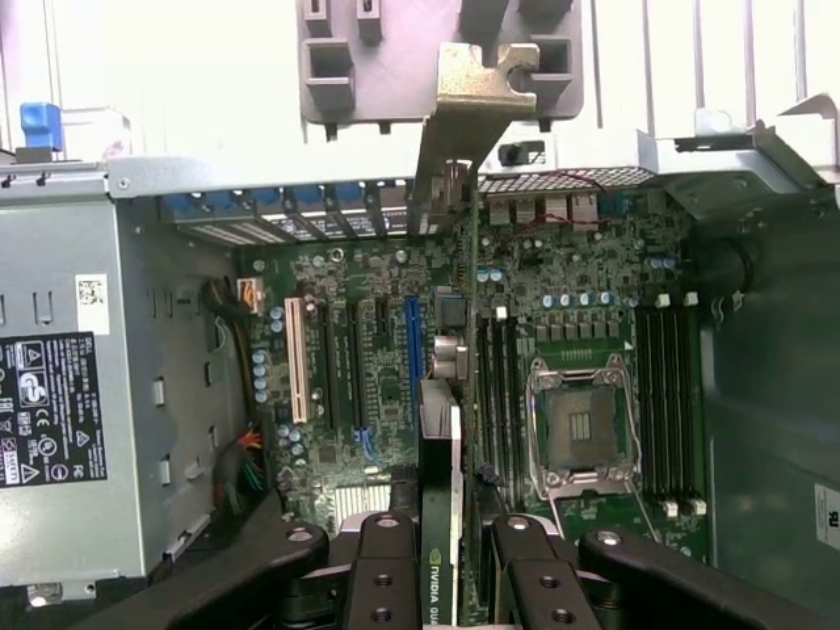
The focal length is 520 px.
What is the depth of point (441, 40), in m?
0.379
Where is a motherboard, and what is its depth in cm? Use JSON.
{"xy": [584, 436], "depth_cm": 37.1}
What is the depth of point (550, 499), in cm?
36.6
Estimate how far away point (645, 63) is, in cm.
38.9
